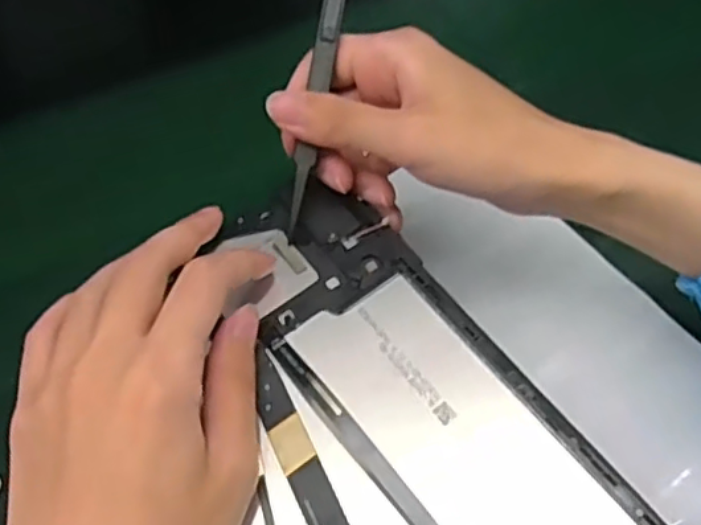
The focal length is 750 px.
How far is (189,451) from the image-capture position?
0.240 m

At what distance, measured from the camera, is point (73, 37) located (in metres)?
0.653

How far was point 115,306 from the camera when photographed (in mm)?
262

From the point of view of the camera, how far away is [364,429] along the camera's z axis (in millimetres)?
277

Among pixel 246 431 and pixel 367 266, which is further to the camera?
pixel 367 266

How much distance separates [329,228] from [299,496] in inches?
4.46

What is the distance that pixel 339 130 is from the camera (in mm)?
303

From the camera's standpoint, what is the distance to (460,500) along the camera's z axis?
26.7cm

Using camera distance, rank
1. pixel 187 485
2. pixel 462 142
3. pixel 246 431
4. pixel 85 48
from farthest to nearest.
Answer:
pixel 85 48
pixel 462 142
pixel 246 431
pixel 187 485

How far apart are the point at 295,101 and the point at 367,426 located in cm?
13.4

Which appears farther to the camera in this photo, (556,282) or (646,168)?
(556,282)

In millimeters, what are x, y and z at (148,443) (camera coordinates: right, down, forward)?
(-63, 57, 236)

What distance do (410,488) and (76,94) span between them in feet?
1.751

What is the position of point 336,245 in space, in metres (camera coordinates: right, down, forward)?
(-0.006, -0.008, 0.323)

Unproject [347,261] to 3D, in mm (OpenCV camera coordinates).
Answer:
(-2, -1, 317)

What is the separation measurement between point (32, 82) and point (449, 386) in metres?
0.505

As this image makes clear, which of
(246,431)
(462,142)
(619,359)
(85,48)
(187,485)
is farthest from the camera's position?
(85,48)

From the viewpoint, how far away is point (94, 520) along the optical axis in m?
0.229

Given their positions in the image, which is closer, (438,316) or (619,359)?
(438,316)

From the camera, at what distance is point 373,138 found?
29.9 centimetres

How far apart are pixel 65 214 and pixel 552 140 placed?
46.4 cm

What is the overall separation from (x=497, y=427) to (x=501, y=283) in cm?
10.6

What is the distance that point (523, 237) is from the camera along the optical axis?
1.286 ft
